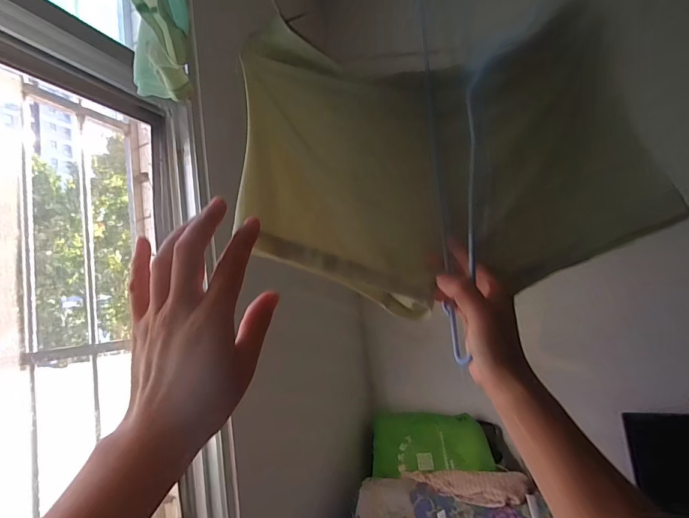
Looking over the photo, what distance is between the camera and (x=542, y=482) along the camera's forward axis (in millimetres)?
292

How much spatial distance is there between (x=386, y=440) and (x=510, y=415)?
1.19m

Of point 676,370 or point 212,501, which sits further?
point 676,370

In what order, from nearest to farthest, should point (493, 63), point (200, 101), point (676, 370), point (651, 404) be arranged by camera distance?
point (493, 63), point (200, 101), point (676, 370), point (651, 404)

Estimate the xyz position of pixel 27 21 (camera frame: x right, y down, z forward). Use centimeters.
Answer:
(-56.4, -42.2, 62.3)

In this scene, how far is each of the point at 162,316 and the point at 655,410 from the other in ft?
5.59

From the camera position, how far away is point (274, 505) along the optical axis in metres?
1.18

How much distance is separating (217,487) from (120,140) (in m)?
0.94

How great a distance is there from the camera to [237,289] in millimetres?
224

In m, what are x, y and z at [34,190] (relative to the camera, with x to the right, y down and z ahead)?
(-0.714, -0.157, 0.798)

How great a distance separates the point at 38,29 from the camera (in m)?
0.64

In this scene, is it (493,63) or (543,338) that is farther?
(543,338)

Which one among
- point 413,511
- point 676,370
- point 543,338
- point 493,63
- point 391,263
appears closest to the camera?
point 391,263

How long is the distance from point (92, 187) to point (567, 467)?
1.11 meters

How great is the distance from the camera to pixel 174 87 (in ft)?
1.26

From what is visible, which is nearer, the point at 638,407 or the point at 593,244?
the point at 593,244

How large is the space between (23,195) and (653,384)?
1880 mm

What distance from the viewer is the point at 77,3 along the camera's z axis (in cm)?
88.4

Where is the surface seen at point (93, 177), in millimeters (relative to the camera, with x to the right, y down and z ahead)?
(-662, -214, 923)

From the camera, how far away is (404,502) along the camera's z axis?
3.516 ft

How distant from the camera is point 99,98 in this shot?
0.82m

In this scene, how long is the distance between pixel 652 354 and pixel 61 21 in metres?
1.72

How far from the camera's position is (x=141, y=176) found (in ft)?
3.27
